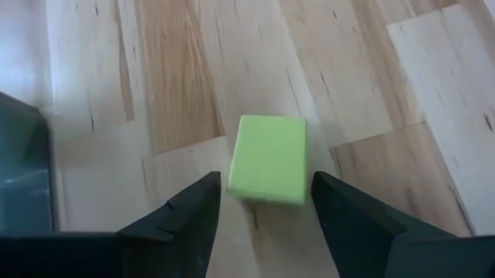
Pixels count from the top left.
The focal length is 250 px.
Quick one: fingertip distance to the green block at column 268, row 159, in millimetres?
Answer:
21 millimetres
